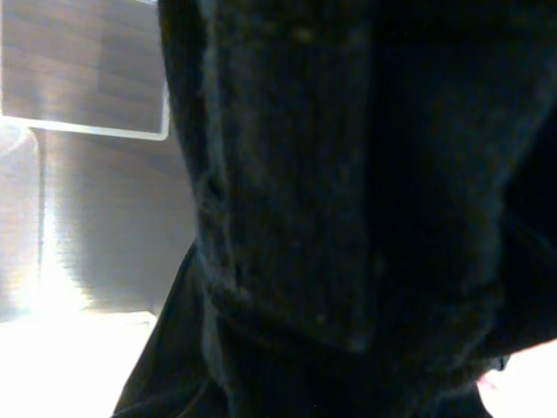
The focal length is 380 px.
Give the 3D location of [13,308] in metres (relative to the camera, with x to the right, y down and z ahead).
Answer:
(-0.135, 0.051, 0.192)

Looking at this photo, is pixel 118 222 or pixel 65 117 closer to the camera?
pixel 65 117

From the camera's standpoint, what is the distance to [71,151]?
18.8cm

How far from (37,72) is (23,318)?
0.405 feet

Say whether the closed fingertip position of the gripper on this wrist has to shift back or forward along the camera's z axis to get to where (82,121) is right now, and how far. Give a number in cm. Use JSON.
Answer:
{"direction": "forward", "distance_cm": 9.1}

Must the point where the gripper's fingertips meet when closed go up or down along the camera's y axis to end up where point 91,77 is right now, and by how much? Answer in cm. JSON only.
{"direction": "up", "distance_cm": 9.8}

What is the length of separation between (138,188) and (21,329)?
9.4cm

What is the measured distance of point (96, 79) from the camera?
0.18m

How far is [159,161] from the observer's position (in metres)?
0.20

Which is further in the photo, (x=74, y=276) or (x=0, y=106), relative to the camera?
(x=74, y=276)

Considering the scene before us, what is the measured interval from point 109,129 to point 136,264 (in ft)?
0.25

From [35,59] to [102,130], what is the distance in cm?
4.1

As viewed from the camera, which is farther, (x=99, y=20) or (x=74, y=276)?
(x=74, y=276)

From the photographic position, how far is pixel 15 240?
187mm

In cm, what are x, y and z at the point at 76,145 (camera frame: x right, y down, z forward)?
(-10.0, -3.1, 18.8)

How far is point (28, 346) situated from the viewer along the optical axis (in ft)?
0.65

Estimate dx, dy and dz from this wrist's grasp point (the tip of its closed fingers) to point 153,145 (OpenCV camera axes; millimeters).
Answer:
(-67, -68, 107)

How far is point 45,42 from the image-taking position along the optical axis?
17.3 centimetres

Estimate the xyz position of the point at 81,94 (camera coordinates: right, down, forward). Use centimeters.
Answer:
(-9.5, -5.5, 18.3)

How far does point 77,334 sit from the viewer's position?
20.8cm

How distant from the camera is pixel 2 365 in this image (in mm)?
196

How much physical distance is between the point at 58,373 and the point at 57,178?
10.9cm

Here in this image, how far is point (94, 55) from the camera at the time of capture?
0.18 meters

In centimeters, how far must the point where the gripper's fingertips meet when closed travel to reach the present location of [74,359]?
17.0

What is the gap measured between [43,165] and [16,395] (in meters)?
0.12
